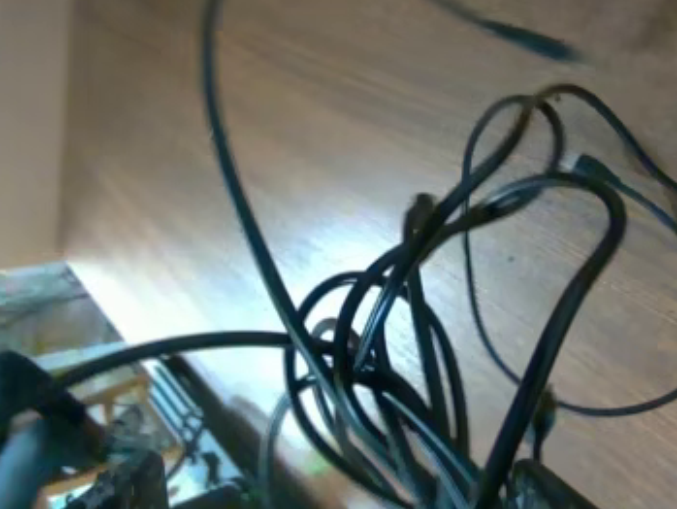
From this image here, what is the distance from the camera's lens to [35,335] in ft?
8.200

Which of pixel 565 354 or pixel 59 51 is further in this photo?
pixel 59 51

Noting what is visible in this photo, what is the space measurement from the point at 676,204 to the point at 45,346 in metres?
2.632

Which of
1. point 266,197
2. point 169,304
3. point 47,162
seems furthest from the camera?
point 47,162

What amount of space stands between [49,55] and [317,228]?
52.6 centimetres

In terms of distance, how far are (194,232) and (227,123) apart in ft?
0.393

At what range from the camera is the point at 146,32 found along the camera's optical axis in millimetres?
641

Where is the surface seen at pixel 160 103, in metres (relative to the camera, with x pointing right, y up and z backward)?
(-0.180, 0.152, -0.635)

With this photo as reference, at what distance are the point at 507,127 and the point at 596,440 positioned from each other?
0.562 ft

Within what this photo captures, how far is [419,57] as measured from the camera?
0.383 meters

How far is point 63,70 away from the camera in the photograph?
0.810m

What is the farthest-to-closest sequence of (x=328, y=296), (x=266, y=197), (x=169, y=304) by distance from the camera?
1. (x=169, y=304)
2. (x=266, y=197)
3. (x=328, y=296)

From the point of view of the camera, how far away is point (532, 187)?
331 millimetres

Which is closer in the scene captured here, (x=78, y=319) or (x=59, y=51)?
(x=59, y=51)

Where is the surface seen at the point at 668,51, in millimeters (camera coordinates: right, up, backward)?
(147, 90, -278)

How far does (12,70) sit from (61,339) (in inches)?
80.01

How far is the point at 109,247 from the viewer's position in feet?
2.534

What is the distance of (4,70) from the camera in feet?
2.515

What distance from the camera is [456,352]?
38.5cm

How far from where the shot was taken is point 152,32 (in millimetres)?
634

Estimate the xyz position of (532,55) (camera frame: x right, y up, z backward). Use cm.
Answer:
(10.1, 10.4, -32.8)

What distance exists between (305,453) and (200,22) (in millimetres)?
386

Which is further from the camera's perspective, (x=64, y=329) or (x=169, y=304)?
(x=64, y=329)
